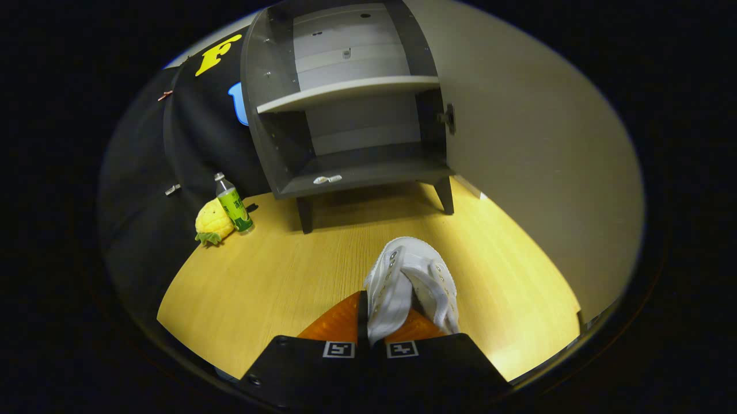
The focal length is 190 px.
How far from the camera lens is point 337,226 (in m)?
0.411

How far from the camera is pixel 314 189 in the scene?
1.125 feet

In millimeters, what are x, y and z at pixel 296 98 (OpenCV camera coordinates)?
(-132, -232, 249)

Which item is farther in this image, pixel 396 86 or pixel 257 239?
pixel 257 239

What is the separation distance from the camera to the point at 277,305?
245 mm

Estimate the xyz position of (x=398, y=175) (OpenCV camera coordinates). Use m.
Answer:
(0.047, -0.080, 0.330)

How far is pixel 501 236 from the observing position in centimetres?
29.1

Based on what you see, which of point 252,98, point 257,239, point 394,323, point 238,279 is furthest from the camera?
point 257,239

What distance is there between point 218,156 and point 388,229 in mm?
787

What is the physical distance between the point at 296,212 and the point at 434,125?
0.457 metres

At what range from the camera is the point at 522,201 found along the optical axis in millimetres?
134

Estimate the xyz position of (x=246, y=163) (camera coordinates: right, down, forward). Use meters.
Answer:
(-0.522, -0.242, 0.629)

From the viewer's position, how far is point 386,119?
51.0 centimetres

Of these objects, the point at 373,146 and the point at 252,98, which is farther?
the point at 373,146

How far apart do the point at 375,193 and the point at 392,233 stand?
0.620 ft

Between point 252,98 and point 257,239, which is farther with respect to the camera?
point 257,239

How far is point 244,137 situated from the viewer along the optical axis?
1.858 feet

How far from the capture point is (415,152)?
1.424 ft

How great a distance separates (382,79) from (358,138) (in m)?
0.322

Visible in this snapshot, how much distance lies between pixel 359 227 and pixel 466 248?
0.710 feet

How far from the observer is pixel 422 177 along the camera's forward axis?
32.9 cm

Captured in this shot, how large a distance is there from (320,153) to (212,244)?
530 millimetres

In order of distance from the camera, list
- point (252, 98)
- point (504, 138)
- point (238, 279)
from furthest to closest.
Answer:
point (238, 279), point (252, 98), point (504, 138)
